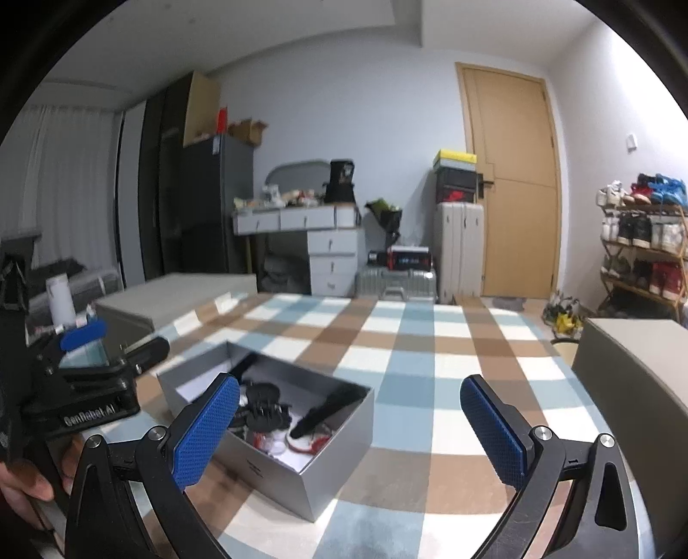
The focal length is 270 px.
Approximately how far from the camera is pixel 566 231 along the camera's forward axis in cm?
171.7

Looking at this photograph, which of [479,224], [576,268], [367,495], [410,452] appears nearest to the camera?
[367,495]

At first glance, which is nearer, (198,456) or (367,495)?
(198,456)

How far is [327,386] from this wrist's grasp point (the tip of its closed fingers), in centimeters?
9.7

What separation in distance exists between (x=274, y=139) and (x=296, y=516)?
2563 mm

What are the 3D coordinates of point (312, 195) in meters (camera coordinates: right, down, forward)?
(-0.290, -0.771, 1.861)

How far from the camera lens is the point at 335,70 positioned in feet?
5.674

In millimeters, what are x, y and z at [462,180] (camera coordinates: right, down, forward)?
(735, -777, 1516)

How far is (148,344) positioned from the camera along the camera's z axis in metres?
0.138

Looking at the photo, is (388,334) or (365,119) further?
(365,119)

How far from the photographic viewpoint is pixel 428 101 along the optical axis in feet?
5.532

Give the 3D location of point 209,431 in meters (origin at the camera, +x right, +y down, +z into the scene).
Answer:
(-0.050, 0.047, 0.076)

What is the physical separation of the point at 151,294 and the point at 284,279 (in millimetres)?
1505

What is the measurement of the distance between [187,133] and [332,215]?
5.511 ft

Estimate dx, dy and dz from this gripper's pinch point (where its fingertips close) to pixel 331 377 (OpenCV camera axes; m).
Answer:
(-0.017, 0.029, 0.083)

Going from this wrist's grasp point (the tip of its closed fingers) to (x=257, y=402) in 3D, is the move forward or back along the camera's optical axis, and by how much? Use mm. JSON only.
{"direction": "forward", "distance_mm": 79}

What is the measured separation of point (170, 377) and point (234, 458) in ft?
0.380

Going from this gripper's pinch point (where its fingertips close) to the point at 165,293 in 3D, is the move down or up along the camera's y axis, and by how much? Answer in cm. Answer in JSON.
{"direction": "up", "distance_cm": 4.9}

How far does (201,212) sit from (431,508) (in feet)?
7.482

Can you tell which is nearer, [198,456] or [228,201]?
[198,456]

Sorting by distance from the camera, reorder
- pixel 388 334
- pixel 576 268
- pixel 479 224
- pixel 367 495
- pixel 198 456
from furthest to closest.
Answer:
1. pixel 576 268
2. pixel 479 224
3. pixel 388 334
4. pixel 367 495
5. pixel 198 456

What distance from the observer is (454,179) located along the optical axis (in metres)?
1.525

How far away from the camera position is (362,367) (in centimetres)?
34.4

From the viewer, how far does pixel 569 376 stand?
0.859 ft

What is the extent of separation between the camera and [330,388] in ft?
0.706

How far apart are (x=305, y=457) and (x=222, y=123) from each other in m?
2.661

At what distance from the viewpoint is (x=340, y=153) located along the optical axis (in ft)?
6.450
